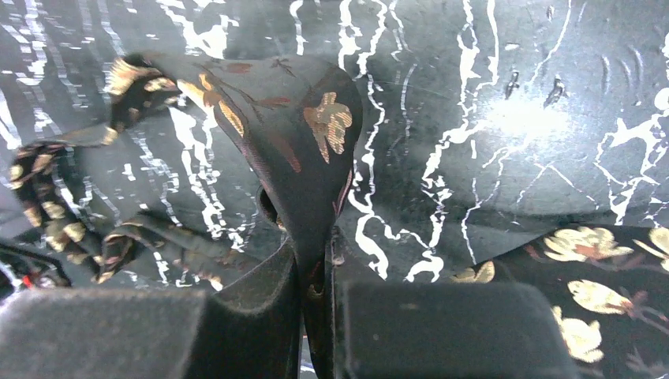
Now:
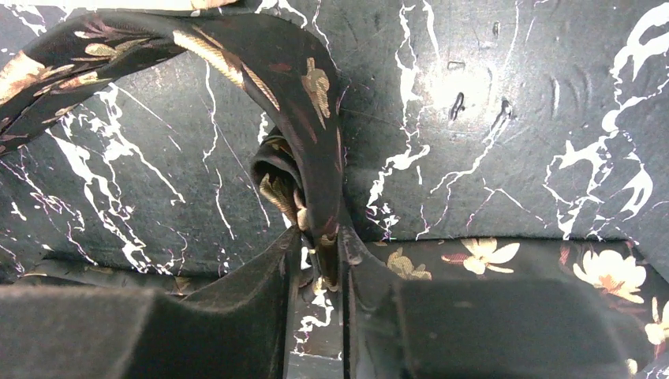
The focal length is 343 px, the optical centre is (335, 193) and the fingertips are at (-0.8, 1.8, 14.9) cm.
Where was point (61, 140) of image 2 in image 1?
[175, 109]
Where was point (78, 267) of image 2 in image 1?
[165, 224]
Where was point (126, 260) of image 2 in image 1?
[204, 224]
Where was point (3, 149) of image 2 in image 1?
[132, 118]
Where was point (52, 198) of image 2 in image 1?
[157, 161]
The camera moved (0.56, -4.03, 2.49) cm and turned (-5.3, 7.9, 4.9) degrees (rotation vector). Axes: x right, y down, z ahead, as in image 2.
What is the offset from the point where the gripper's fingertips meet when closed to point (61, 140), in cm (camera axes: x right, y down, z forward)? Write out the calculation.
Match in image 1: (175, 109)
Lens distortion: small
Corrected for the turn = (175, 109) rotated by (5.3, -7.9, -4.9) degrees = (99, 84)
Shift in y = 84 - 140 = -56 px
Pixels from centre = 84 - 193 = -109 px
Depth = (focal length * move down - pixels from centre * move ahead) / shift = (343 * (-4.03) - (-109) * 2.49) / (-56) = (-1382.29 - (-271.41)) / (-56) = -1110.88 / (-56) = 19.8 cm
Right of the camera: about -16.0 cm
Down from the camera: about -3.1 cm
From the fingertips = (right, down, depth) - fingertips = (-16.0, -3.1, 19.8) - (-0.8, 1.8, 14.9) = (-15.2, -4.9, 4.9) cm
Would closing now pinch that exact spot? no
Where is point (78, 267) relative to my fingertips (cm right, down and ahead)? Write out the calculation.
Match in image 1: (165, 224)
Lens distortion: small
Corrected for the turn = (165, 224) rotated by (5.3, -7.9, -4.9) degrees = (105, 211)
Shift in y = 211 - 267 = -56 px
Pixels from centre = 211 - 193 = 18 px
Depth = (focal length * move down - pixels from centre * move ahead) / shift = (343 * (-4.03) - 18 * 2.49) / (-56) = (-1382.29 - 44.82) / (-56) = -1427.11 / (-56) = 25.5 cm
Right of the camera: about -19.4 cm
Down from the camera: about 5.6 cm
From the fingertips = (right, down, depth) - fingertips = (-19.4, 5.6, 25.5) - (-0.8, 1.8, 14.9) = (-18.6, 3.8, 10.6) cm
Would closing now pinch that exact spot? no
